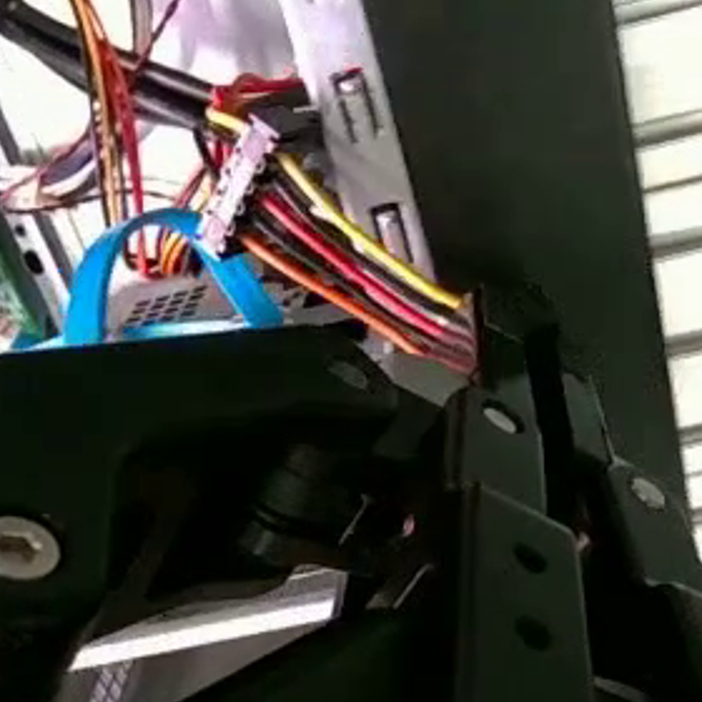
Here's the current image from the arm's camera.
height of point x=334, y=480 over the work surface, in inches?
9.2
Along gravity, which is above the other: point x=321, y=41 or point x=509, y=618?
point x=509, y=618
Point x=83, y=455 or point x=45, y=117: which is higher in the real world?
point x=83, y=455
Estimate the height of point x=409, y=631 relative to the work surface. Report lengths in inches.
10.3
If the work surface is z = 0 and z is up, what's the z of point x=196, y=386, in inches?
9.5
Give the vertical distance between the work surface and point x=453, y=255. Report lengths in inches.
6.8
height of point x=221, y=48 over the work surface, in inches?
0.0
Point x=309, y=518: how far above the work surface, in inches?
9.3
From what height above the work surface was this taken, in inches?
13.0
